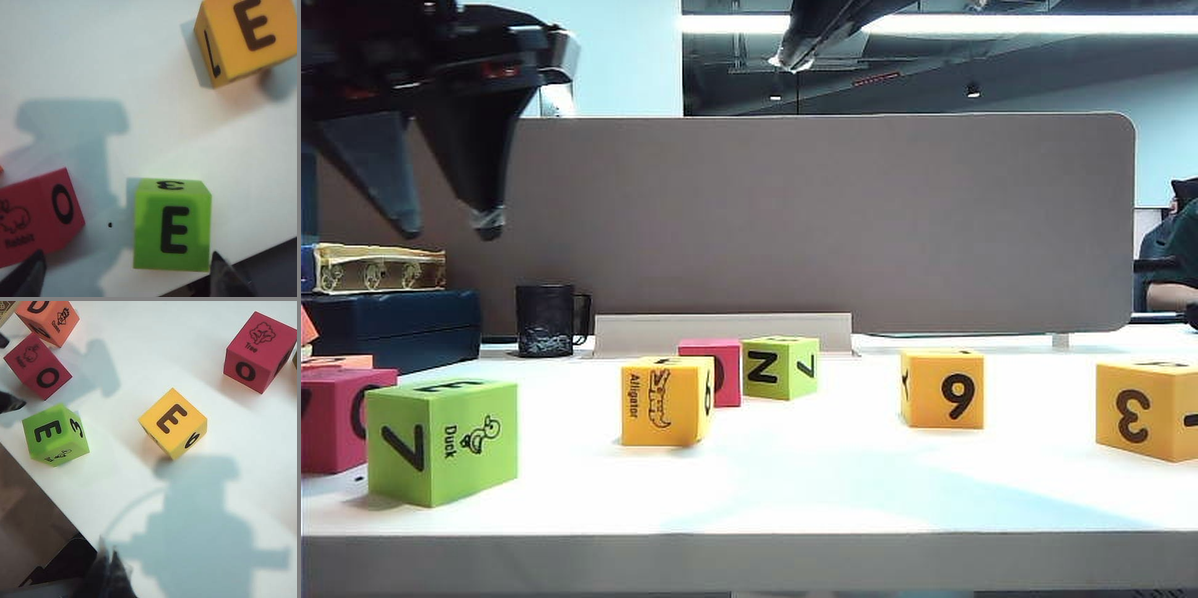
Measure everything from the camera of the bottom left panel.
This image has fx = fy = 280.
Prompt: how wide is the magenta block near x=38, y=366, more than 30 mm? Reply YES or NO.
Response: YES

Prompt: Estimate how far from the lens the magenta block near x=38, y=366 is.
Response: 338 mm

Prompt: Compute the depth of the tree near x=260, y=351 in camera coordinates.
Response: 277 mm

